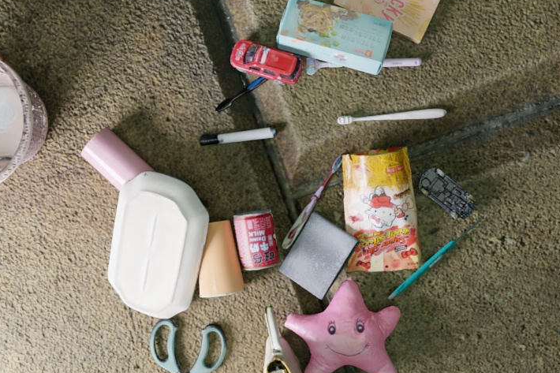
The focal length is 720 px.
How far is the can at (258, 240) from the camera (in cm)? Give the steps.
Edge pixels: (252, 211), (261, 269)
True size ~ 9.9 cm
Apparent size = sqrt((261 - 252)**2 + (269 - 211)**2) = 59 px
Depth = focal length * true size / apparent size = 720 * 9.9 / 59 = 120.8 cm
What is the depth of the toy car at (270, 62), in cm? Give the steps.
Edge pixels: (231, 51), (301, 73)
True size ~ 12.0 cm
Apparent size = sqrt((301 - 231)**2 + (73 - 51)**2) = 73 px
Depth = focal length * true size / apparent size = 720 * 12.0 / 73 = 118.4 cm
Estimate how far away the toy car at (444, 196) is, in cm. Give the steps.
Edge pixels: (422, 174), (470, 214)
True size ~ 10.4 cm
Apparent size = sqrt((470 - 422)**2 + (214 - 174)**2) = 62 px
Depth = focal length * true size / apparent size = 720 * 10.4 / 62 = 120.8 cm
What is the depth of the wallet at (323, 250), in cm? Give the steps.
Edge pixels: (337, 226), (299, 286)
True size ~ 11.9 cm
Apparent size = sqrt((337 - 299)**2 + (286 - 226)**2) = 71 px
Depth = focal length * true size / apparent size = 720 * 11.9 / 71 = 120.7 cm
